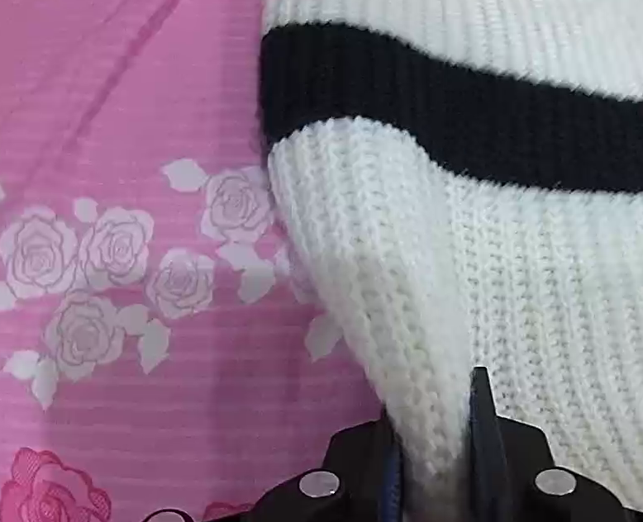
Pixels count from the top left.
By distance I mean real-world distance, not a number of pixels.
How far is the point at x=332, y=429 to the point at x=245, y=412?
roughly 2.2cm

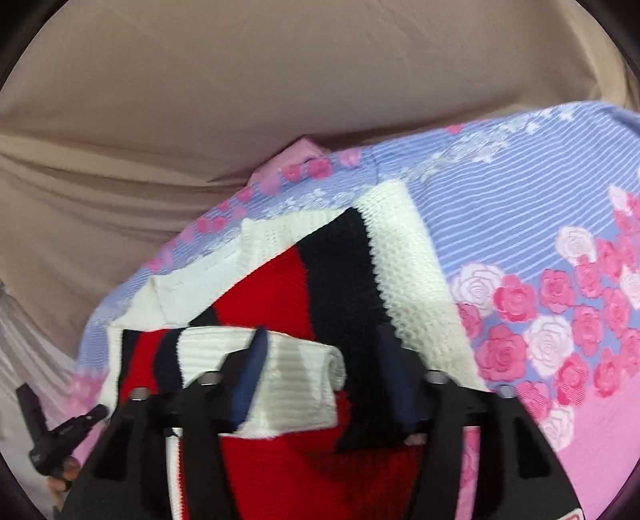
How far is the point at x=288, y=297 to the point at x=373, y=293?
roughly 6.0cm

